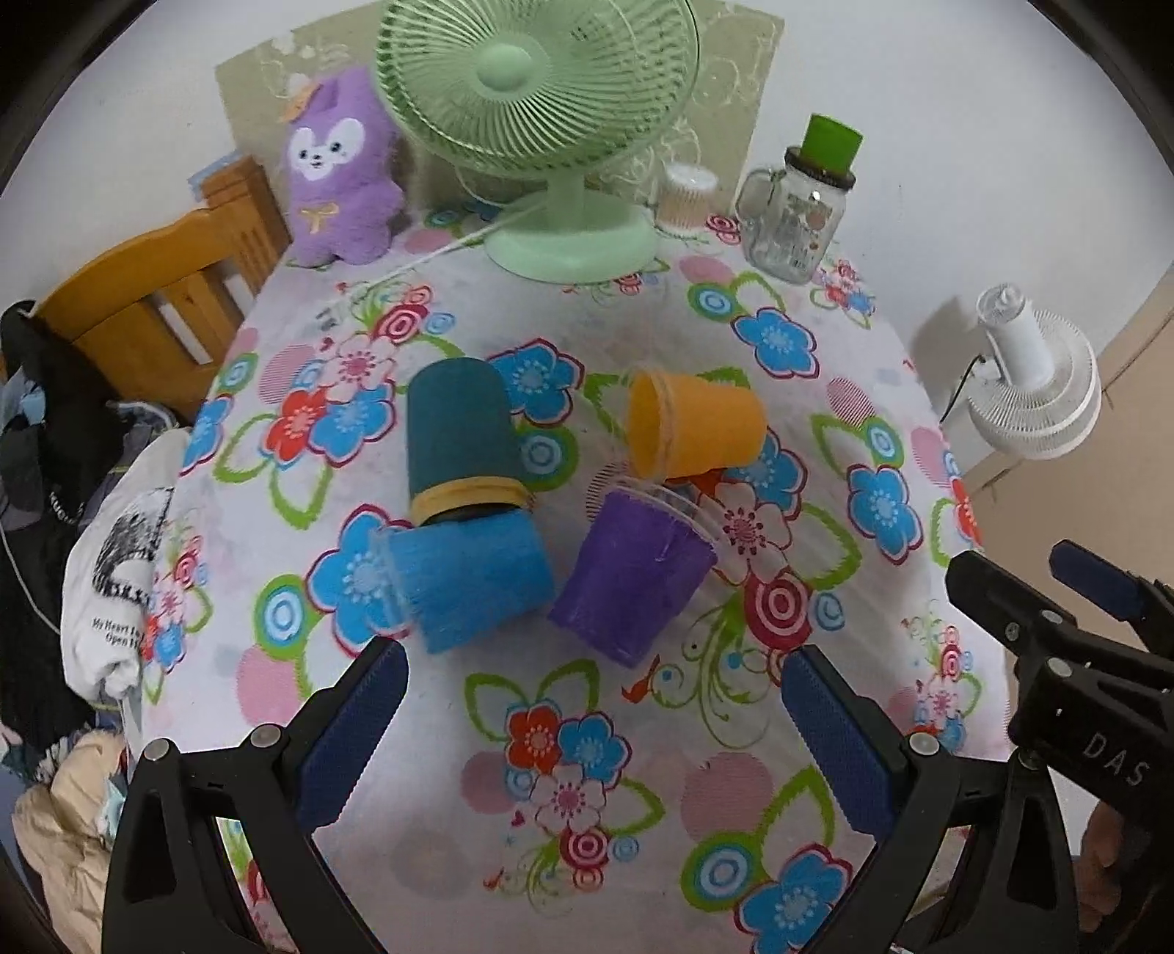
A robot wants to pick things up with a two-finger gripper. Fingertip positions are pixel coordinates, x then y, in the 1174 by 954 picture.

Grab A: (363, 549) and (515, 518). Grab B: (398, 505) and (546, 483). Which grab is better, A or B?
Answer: B

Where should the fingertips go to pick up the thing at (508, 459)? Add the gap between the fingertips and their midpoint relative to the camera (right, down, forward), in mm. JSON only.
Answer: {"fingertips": [[398, 514], [544, 478]], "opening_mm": 88, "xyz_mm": [-69, -9, 250]}

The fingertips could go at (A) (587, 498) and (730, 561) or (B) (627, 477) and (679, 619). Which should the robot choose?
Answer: A

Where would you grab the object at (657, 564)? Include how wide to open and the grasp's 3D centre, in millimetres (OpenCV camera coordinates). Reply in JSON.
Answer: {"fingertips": [[583, 509], [722, 580]], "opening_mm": 81, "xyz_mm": [32, 17, 229]}

